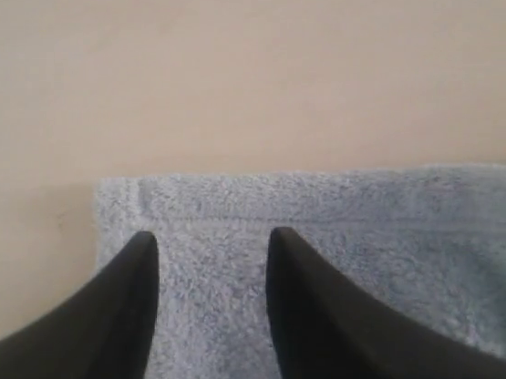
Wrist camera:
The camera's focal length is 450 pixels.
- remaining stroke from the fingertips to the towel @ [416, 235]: 36 mm
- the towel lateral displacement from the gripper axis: 68 mm right
